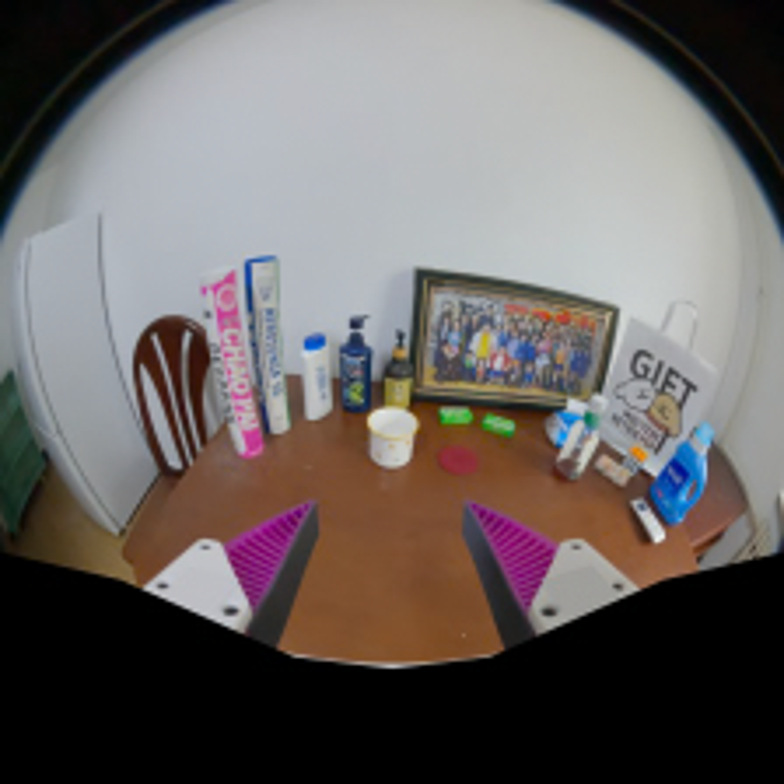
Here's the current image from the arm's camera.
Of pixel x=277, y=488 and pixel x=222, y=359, pixel x=222, y=359 is higher.
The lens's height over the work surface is 0.45 metres.
